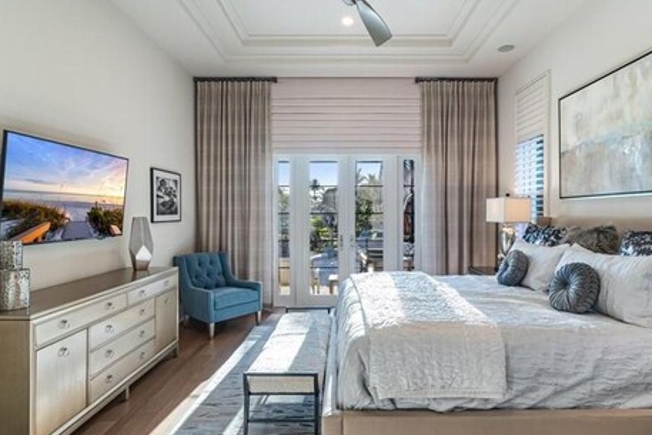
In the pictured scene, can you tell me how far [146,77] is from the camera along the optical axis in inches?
159

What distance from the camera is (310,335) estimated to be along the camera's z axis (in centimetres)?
291

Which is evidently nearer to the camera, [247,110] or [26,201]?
[26,201]

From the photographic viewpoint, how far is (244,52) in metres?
4.45

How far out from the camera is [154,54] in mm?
4185

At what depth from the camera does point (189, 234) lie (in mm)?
5079

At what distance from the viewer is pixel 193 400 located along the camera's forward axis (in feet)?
9.84

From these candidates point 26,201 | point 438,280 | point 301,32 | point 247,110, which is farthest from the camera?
point 247,110

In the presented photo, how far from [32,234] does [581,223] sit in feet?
13.3

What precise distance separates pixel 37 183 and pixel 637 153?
3.93m

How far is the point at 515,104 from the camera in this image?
453 cm

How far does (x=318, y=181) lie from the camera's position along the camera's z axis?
5444 mm

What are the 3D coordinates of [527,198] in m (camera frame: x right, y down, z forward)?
(2.07, -0.20, 4.00)

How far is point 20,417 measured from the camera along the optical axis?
6.83ft

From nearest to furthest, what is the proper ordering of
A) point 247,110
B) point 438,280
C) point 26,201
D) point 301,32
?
point 26,201
point 438,280
point 301,32
point 247,110

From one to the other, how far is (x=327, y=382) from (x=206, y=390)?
52.0 inches

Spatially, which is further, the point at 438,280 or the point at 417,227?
the point at 417,227

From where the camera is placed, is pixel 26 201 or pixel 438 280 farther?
pixel 438 280

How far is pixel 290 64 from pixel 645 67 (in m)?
3.48

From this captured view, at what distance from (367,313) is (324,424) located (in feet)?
2.02

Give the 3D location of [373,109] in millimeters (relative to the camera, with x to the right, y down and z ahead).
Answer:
(626, -1425, 5145)

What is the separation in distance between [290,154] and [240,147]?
649 millimetres

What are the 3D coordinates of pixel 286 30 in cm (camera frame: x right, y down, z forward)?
(-41, -194, 408)
